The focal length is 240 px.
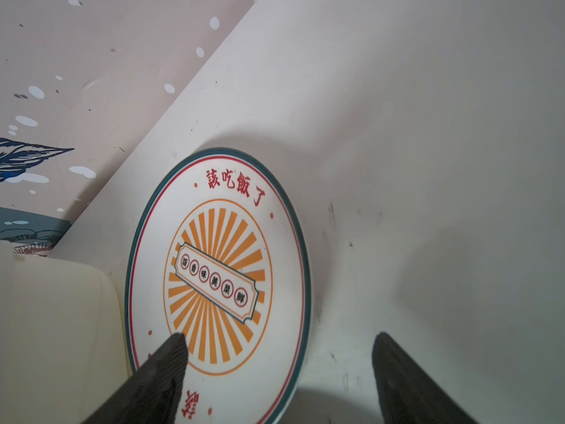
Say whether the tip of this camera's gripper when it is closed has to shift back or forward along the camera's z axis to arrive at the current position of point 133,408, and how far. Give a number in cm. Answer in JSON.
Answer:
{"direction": "back", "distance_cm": 3.3}

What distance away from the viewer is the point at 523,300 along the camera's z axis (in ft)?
0.299

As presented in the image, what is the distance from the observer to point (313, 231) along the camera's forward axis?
142 mm

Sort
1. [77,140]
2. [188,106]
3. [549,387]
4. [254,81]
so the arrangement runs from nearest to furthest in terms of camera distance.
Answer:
[549,387] → [254,81] → [188,106] → [77,140]

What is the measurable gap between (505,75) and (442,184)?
1.97 inches

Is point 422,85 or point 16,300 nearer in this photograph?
point 422,85

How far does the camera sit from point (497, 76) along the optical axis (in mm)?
106

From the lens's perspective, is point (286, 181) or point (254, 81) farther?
point (254, 81)

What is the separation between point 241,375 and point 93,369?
0.130 meters

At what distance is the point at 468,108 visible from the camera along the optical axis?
110 mm

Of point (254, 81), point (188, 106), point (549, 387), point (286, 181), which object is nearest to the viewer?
point (549, 387)

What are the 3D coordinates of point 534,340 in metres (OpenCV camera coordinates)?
(0.091, 0.044, 0.088)

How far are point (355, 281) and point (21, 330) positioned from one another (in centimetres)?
22.0

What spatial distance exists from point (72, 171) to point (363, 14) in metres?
0.361

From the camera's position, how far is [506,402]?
0.294 feet

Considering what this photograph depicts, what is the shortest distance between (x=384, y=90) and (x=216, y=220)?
0.135m

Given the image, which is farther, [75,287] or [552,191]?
[75,287]

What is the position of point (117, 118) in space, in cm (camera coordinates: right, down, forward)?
(-18.8, -9.9, 26.5)

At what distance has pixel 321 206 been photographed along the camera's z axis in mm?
142

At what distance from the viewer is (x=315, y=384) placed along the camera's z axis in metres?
0.127

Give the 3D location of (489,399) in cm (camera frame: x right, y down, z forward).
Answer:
(7.8, 6.6, 9.2)

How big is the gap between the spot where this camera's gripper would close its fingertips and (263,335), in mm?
54

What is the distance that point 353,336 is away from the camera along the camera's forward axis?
12.1cm

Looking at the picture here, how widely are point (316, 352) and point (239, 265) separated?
6.8cm

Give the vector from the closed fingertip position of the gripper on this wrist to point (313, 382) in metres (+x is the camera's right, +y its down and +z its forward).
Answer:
(0.018, 0.035, 0.032)

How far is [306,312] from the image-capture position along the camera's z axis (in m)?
0.120

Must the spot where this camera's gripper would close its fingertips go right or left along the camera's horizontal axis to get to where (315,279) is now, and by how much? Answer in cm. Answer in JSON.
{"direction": "right", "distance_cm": 2.0}
